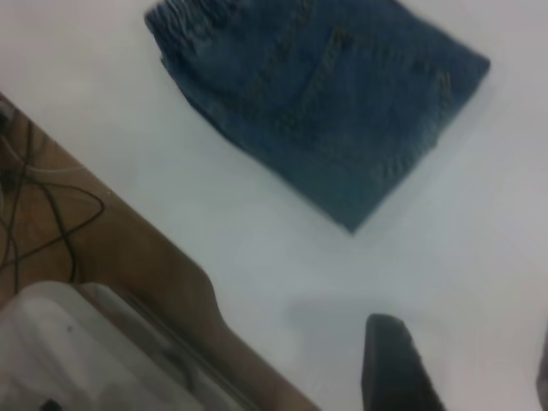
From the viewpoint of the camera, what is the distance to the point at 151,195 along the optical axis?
50.1 centimetres

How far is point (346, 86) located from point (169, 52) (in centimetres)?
17.3

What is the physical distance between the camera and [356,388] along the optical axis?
471 millimetres

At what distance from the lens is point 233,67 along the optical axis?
49.3 cm

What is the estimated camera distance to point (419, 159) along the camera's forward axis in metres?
0.461

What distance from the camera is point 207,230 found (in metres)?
0.494

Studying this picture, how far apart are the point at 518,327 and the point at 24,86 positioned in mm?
522

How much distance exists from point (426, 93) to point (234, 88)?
17.4 centimetres

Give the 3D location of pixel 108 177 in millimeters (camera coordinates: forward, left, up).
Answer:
(504, 155, 31)

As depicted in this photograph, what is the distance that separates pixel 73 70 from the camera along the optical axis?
52.1 cm

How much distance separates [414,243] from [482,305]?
81 mm

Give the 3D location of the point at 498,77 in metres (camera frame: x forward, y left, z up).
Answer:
(0.499, -0.218, 0.126)

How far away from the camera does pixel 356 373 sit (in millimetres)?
472

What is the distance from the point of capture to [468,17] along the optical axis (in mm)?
507

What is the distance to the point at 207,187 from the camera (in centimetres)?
49.9

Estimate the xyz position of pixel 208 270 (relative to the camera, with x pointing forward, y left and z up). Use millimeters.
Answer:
(489, 57, -57)

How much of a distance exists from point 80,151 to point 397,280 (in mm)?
326

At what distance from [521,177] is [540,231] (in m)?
0.052
